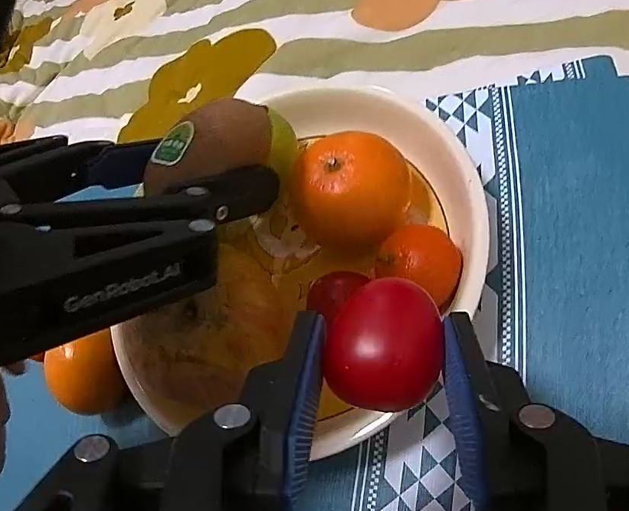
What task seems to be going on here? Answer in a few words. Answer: Moving fruit with robot grippers
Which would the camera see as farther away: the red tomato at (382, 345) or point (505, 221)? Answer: point (505, 221)
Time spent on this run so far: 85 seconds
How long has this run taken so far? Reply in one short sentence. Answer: The run has taken 85 seconds so far.
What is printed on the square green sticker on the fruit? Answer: The sticker is oval, not square; its print is unclear.
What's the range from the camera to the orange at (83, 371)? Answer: about 218 mm
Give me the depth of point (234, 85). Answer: about 647 mm
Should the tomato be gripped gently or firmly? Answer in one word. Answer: Gently
